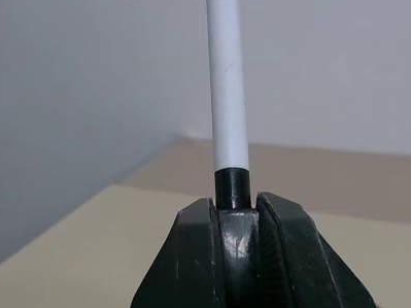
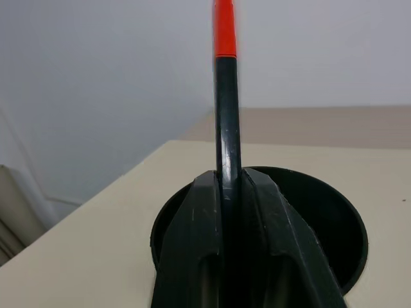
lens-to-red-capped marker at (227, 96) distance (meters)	0.10
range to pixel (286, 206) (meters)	0.07
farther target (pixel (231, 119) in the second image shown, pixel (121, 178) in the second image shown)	pixel (121, 178) in the second image shown
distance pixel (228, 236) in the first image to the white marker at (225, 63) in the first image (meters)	0.04
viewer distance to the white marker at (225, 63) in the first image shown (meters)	0.10
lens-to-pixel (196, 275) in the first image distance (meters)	0.06
